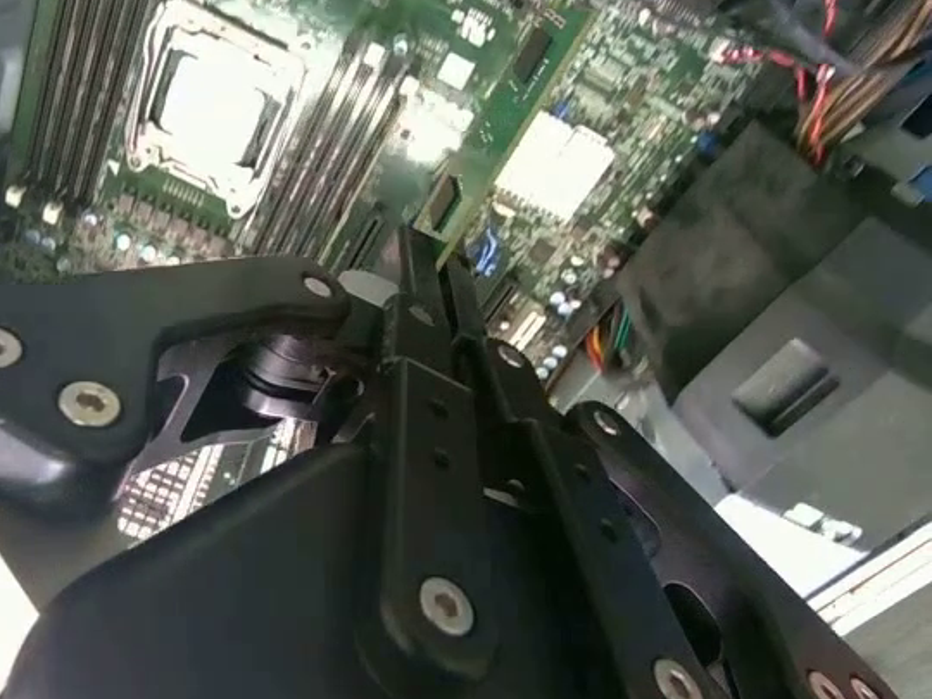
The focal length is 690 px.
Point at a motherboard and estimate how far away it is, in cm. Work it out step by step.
Location: (263, 75)
Opposite edges: (30, 46), (680, 165)
Apparent span = √((680 - 30)² + (165 - 46)²) = 661 px
Real span ≈ 31.9 cm
Depth = focal length × real span / apparent span = 690 × 31.9 / 661 = 33.3 cm
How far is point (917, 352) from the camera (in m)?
0.212
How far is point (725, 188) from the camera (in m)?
0.288
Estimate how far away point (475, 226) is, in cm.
36.0
